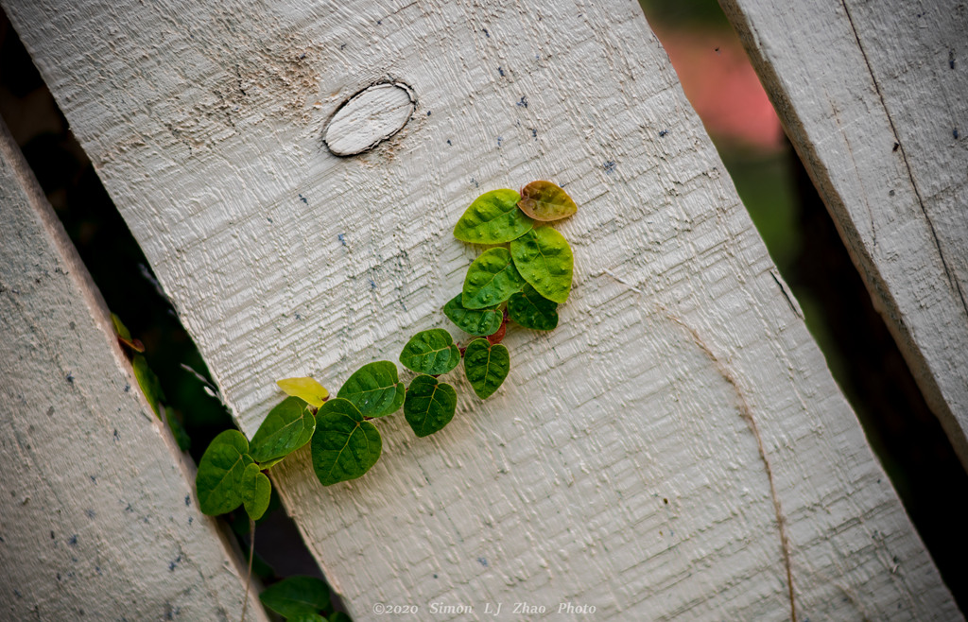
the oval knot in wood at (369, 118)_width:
1.4 centimeters
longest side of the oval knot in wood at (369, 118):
2.6 centimeters
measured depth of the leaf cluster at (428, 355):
13.4 centimeters
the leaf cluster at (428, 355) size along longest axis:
11.8 centimeters
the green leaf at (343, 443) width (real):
1.7 centimeters
